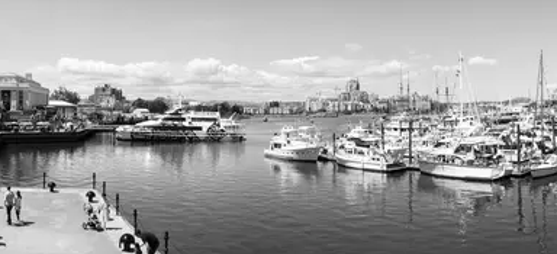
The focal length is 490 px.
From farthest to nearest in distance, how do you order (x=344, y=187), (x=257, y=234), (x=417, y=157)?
(x=417, y=157)
(x=344, y=187)
(x=257, y=234)

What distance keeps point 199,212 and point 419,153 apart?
34.0 meters

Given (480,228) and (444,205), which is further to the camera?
(444,205)

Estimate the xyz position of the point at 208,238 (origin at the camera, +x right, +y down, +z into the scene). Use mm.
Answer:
(-3985, 6432, 28906)

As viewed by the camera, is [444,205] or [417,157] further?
[417,157]

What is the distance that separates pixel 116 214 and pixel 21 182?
32572 mm

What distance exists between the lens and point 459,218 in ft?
109

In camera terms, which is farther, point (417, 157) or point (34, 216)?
point (417, 157)

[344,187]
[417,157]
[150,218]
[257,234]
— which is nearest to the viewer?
[257,234]

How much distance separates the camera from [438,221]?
32.5 meters

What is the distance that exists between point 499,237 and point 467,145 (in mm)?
35551

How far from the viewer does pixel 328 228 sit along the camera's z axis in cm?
3122

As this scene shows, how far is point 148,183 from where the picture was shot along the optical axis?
173 feet

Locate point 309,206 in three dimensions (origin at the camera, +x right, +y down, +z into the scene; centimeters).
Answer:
(252, 633, 3897)

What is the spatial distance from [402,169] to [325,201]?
764 inches

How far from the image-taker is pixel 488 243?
26677mm

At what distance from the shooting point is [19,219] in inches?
997

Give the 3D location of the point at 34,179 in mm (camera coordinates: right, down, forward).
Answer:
(-26147, 5638, 56048)

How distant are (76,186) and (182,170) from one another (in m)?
16.1

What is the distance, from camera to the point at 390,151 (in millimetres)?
66294

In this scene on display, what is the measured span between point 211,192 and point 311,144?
29943 mm

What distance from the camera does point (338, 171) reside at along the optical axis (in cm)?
6048

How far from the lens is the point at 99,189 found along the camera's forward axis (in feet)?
158
